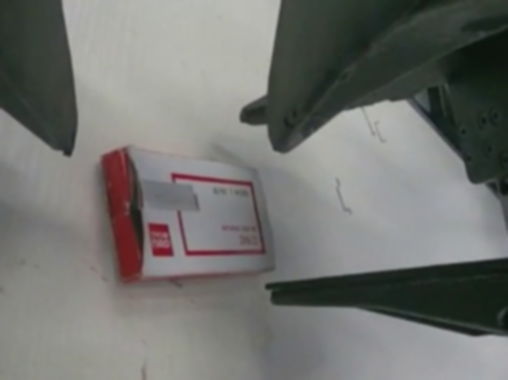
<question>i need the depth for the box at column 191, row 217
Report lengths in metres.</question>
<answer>0.191</answer>
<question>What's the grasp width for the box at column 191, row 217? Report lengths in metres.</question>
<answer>0.040</answer>
